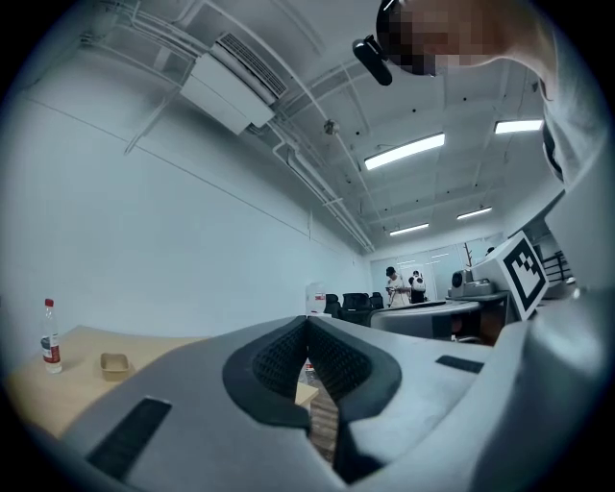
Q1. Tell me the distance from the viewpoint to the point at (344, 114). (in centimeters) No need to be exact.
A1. 185

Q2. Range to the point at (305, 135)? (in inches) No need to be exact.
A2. 74

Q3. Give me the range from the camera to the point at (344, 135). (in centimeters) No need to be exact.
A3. 221

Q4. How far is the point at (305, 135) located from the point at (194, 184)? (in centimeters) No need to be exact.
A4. 166

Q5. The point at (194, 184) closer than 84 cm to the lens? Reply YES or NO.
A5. NO

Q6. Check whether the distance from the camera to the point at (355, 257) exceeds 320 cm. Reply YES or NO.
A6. YES

